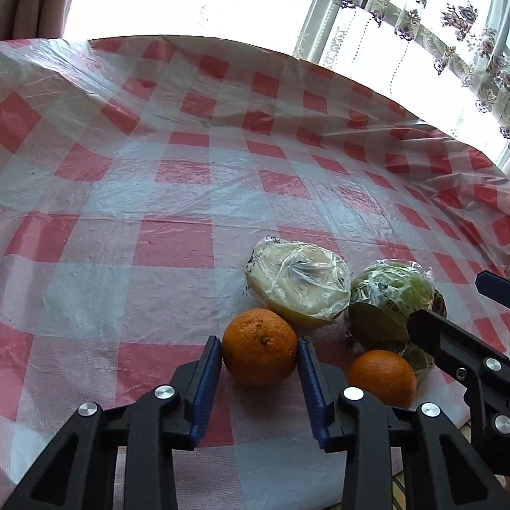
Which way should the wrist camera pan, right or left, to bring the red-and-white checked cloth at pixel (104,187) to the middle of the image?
left
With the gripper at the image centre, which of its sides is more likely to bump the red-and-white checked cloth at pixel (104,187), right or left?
left
